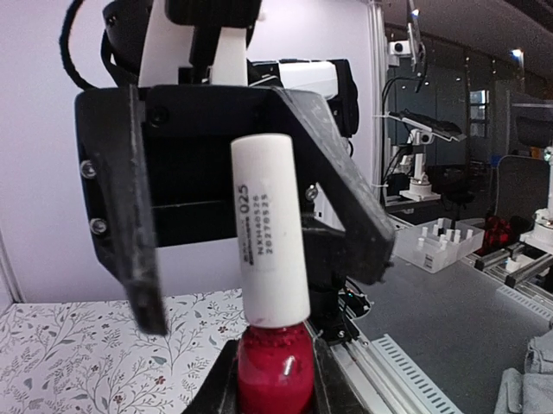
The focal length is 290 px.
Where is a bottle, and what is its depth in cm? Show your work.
Location: (275, 349)
Edge pixels: (242, 274), (305, 273)
Size in pixels = √((305 - 242)² + (274 - 273)²) = 63 px
Real size ≈ 1.4 cm
Distance from the camera = focal length × real size / size in pixels = 290 × 1.4 / 63 = 6.4 cm
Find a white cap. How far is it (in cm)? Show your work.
Location: (275, 293)
Edge pixels: (259, 134), (278, 327)
Size in pixels = √((278 - 259)² + (327 - 134)²) = 194 px
Real size ≈ 4.3 cm
Distance from the camera = focal length × real size / size in pixels = 290 × 4.3 / 194 = 6.4 cm
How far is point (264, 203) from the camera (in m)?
0.06
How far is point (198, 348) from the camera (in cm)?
46.1
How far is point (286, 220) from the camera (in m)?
0.06
